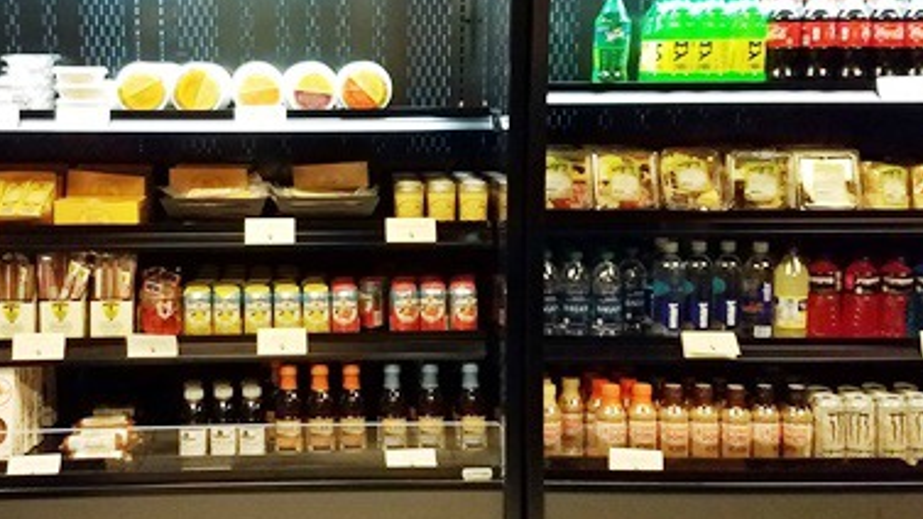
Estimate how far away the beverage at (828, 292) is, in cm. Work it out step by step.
Edges: (826, 257), (825, 338)
True size ≈ 19.9 cm
Size in pixels = √((826 − 825)² + (338 − 257)²) = 81 px
Focal length ≈ 1110 px
Distance from the camera = focal length × true size ÷ size in pixels = 1110 × 19.9 ÷ 81 = 272.7 cm
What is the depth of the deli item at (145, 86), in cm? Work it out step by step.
Edges: (114, 82), (173, 82)
True size ≈ 14.1 cm
Size in pixels = 173 − 114 = 59 px
Distance from the camera = focal length × true size ÷ size in pixels = 1110 × 14.1 ÷ 59 = 265.3 cm
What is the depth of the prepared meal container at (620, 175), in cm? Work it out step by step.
Edges: (591, 178), (658, 178)
True size ≈ 15.7 cm
Size in pixels = 658 − 591 = 67 px
Distance from the camera = focal length × true size ÷ size in pixels = 1110 × 15.7 ÷ 67 = 260.1 cm
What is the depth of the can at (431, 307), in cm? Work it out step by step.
Edges: (433, 276), (433, 332)
True size ≈ 12.6 cm
Size in pixels = 332 − 276 = 56 px
Distance from the camera = focal length × true size ÷ size in pixels = 1110 × 12.6 ÷ 56 = 249.8 cm
